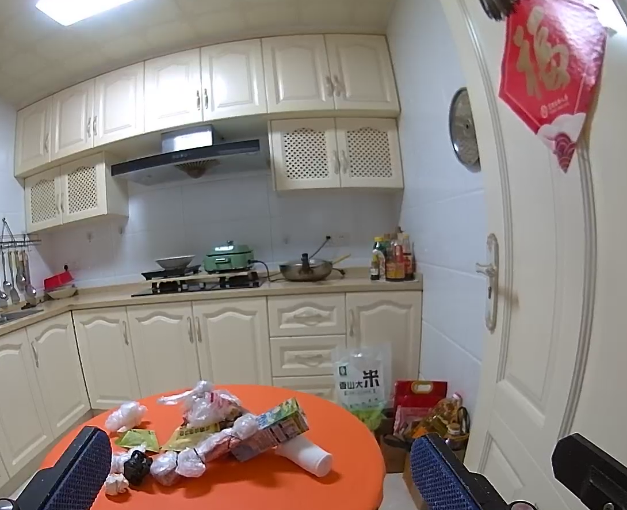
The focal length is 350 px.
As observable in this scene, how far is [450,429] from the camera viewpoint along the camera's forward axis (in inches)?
49.00

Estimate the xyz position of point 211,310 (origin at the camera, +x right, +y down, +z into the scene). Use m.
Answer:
(-0.542, 0.292, 1.921)

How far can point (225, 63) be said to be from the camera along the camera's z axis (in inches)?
77.83

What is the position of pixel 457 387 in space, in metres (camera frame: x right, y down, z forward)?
(0.620, 0.518, 1.401)

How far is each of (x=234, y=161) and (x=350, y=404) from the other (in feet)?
5.155

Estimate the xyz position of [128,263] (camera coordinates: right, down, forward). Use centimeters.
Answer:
(-130.3, 2.4, 241.3)

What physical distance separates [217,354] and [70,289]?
1306 millimetres

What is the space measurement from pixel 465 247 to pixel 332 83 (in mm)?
1222

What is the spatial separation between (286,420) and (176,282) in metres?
1.772

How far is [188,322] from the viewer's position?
192.0 centimetres

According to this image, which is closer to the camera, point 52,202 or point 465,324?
point 465,324

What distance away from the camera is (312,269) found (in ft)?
6.785

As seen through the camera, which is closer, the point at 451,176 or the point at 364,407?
the point at 451,176

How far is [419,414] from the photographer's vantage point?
1487mm

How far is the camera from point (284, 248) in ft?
7.957

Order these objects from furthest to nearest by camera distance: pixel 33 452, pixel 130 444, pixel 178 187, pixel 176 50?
pixel 178 187 → pixel 176 50 → pixel 33 452 → pixel 130 444

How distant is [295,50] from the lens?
6.481ft

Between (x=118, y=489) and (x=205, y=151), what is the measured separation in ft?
5.987

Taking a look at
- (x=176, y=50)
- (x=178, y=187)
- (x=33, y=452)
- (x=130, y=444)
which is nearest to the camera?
(x=130, y=444)

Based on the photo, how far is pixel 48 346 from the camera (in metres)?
1.628

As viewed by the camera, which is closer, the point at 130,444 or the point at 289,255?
the point at 130,444

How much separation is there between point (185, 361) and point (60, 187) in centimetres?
151.8

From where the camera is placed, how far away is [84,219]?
83.81 inches
